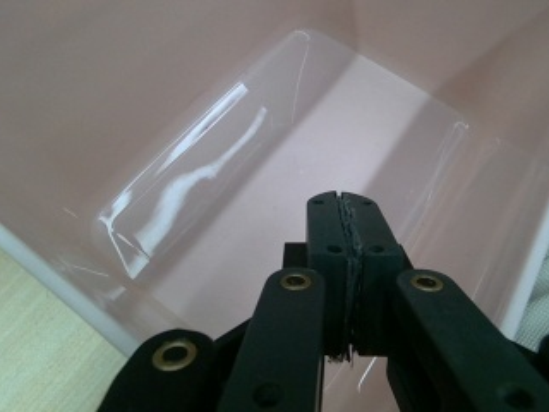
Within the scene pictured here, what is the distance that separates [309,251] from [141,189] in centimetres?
15.1

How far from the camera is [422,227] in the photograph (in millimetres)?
204

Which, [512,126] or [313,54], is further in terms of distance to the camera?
[313,54]

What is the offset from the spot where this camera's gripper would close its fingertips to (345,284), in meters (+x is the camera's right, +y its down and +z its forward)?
(-0.004, 0.010, -0.031)

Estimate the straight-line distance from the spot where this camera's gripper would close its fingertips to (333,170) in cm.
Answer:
11.0

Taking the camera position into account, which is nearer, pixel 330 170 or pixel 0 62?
pixel 0 62

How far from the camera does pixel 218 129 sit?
0.227m

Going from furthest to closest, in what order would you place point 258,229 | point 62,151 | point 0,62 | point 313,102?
point 313,102 > point 258,229 > point 62,151 > point 0,62

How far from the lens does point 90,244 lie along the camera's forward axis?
19.7 centimetres

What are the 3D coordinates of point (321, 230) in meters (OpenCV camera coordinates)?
(0.012, 0.006, 0.091)

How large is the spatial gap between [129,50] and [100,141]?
45mm

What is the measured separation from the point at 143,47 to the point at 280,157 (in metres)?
0.090

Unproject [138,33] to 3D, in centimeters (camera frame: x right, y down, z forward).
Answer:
(-5.9, -7.5, 16.7)

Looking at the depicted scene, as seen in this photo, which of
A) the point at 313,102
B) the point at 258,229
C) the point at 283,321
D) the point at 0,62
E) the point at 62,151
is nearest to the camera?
the point at 283,321

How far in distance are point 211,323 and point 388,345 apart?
0.119 meters

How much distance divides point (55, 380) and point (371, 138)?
0.205 m

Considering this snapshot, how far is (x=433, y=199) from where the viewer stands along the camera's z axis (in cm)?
21.1

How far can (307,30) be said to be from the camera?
26.0 centimetres

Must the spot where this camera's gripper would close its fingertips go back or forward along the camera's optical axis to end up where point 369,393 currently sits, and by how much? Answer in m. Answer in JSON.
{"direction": "forward", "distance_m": 0.058}

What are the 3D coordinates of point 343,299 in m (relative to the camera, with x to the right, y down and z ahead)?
(0.015, 0.021, 0.082)

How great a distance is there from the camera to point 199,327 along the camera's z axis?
0.181 meters

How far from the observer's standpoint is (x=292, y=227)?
0.203 m

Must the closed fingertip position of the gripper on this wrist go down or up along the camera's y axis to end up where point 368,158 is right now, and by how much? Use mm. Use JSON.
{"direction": "up", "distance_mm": 36}

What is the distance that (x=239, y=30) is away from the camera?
0.222 m

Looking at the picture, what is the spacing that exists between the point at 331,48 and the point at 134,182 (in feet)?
0.515

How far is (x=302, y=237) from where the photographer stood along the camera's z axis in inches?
7.90

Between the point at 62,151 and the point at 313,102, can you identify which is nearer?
the point at 62,151
